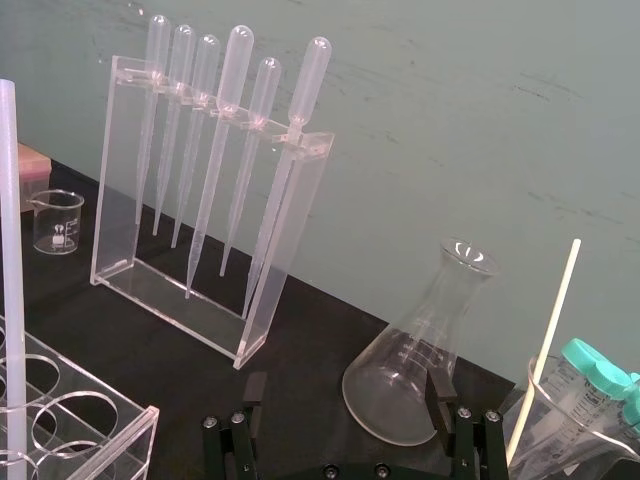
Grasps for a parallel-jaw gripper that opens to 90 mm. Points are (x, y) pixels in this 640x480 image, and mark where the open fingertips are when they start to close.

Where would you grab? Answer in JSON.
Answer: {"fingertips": [[15, 225], [95, 228]]}

